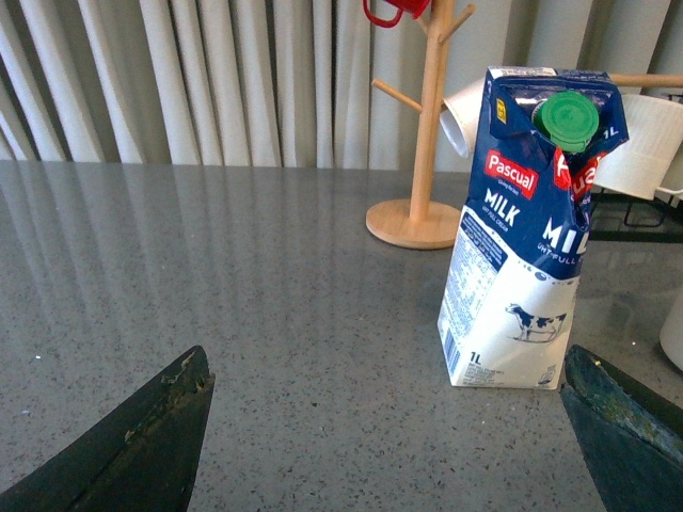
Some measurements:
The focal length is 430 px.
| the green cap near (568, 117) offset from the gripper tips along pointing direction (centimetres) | 14.8 |
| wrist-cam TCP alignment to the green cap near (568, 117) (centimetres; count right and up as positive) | (+10.8, +2.5) |
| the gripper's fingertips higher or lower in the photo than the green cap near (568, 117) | lower |
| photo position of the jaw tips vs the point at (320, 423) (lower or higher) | higher |
